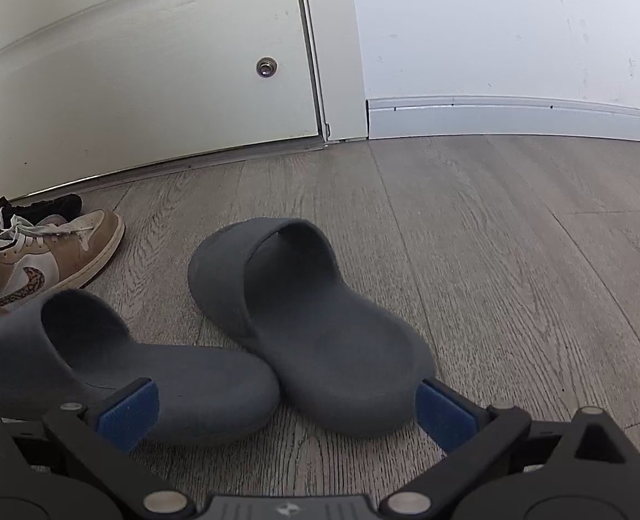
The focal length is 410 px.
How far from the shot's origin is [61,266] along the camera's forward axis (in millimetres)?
382

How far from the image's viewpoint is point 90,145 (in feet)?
1.937

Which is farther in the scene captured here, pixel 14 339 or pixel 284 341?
pixel 284 341

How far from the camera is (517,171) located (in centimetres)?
50.4

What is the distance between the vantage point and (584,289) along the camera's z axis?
0.326 m

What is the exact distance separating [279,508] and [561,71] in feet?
2.374

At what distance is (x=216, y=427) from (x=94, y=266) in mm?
290

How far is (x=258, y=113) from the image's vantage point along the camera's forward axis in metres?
0.586

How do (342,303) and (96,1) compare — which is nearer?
(342,303)

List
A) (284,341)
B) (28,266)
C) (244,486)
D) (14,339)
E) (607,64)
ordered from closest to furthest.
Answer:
(14,339) < (244,486) < (284,341) < (28,266) < (607,64)

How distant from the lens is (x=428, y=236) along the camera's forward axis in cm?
41.0

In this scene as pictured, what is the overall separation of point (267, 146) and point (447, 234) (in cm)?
32.9

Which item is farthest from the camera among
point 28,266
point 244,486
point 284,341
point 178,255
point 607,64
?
point 607,64

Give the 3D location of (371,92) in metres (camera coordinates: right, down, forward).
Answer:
(0.079, -0.249, 0.575)

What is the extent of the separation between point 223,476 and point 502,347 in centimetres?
22.4

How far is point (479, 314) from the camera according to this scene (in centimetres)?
32.1

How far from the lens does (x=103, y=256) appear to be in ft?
1.384

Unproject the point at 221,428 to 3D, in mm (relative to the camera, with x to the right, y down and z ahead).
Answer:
(-56, 97, 218)

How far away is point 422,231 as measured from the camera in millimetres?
418

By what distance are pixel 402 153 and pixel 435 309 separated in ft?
1.011

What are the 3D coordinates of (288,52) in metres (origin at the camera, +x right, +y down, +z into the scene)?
(-0.040, -0.295, 0.530)

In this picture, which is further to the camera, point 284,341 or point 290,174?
point 290,174

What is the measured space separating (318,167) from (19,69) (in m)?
0.523
